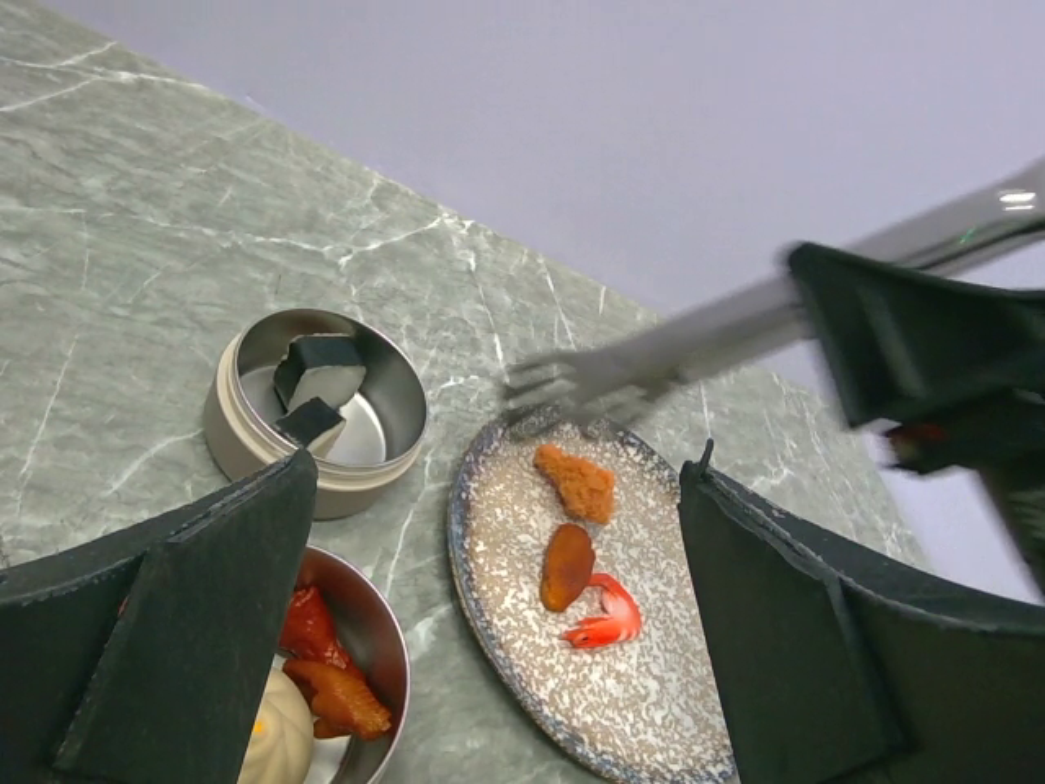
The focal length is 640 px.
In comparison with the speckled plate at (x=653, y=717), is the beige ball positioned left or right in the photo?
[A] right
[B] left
[B] left
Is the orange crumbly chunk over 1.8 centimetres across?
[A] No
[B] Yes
[B] Yes
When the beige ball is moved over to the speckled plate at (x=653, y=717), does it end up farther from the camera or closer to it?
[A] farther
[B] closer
[A] farther
